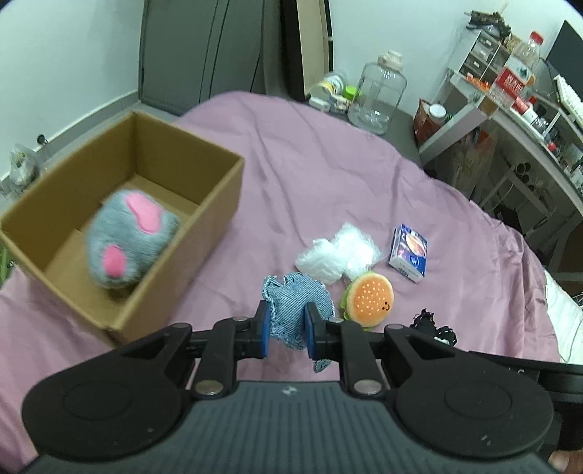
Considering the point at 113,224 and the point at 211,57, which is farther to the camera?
the point at 211,57

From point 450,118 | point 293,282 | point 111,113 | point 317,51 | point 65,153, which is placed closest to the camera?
point 293,282

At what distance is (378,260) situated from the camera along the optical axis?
0.311 meters

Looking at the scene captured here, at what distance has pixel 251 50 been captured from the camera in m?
0.873

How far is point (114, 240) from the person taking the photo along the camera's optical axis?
17.7 centimetres

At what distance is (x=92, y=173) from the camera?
223 millimetres

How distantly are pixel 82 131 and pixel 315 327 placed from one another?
1.405m

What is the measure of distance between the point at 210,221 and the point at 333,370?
0.173 m

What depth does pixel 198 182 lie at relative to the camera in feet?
0.926

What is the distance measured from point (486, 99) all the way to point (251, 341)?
22.47 inches

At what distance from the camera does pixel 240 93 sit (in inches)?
19.42

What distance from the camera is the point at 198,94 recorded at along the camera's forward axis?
43.00 inches

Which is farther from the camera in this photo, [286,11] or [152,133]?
[286,11]

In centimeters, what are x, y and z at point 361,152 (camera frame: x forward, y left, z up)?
(45.9, -13.0, 16.4)

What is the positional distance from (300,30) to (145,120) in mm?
495

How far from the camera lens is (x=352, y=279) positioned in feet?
0.945

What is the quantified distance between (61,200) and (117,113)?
129.5 cm

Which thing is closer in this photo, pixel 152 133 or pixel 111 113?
pixel 152 133

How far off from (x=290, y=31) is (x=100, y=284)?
65.6 cm

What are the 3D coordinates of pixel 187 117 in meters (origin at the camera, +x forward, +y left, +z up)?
(0.409, 0.175, 0.216)

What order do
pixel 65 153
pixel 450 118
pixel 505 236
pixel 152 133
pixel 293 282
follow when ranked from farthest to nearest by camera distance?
pixel 65 153 > pixel 450 118 > pixel 505 236 > pixel 152 133 > pixel 293 282

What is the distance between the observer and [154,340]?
0.082 metres

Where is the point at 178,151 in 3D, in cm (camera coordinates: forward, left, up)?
(26.2, 11.8, 9.8)
